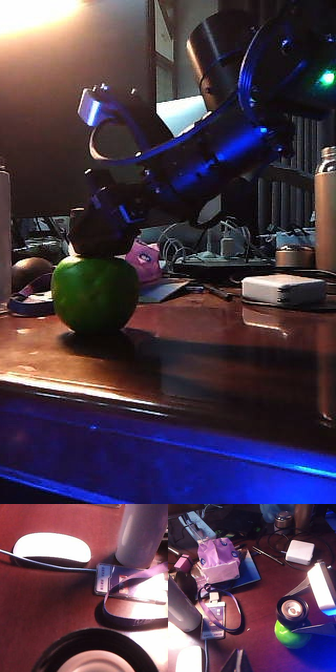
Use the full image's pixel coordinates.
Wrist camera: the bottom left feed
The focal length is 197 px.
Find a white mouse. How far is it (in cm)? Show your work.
Pixel: (51, 547)
Edges: (16, 542), (90, 555)
Size in pixels = √((90 - 16)² + (555 - 542)²) = 75 px
Actual size ≈ 11.4 cm
Depth = focal length · actual size / size in pixels = 197 · 11.4 / 75 = 29.9 cm
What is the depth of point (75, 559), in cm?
29.5
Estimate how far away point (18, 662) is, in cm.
19.7
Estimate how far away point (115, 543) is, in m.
0.359
